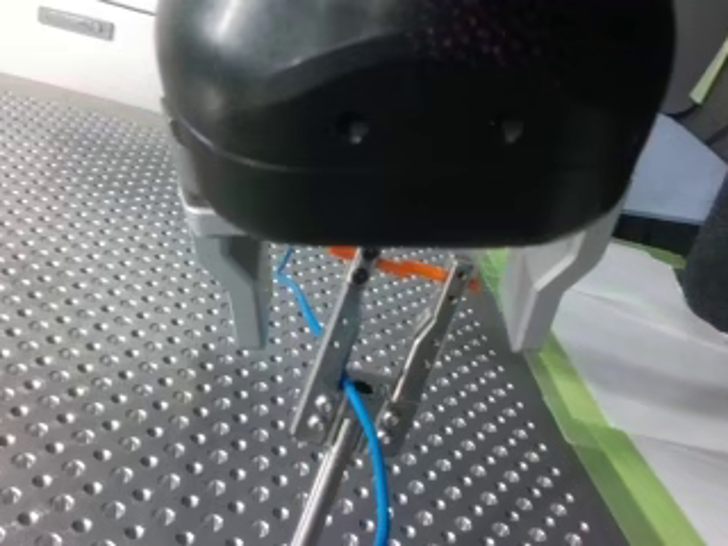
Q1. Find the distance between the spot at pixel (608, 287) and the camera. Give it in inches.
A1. I'd estimate 28.6 inches.

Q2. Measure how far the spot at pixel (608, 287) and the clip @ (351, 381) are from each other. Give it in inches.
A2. Somewhere around 23.5 inches.

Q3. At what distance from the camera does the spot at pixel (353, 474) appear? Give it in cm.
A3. Looks like 33.8 centimetres.

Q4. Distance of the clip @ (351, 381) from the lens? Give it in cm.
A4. 18.6 centimetres or so.

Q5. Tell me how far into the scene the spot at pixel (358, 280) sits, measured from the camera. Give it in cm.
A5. Estimated at 17.0 centimetres.

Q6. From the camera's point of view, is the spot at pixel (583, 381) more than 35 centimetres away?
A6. Yes

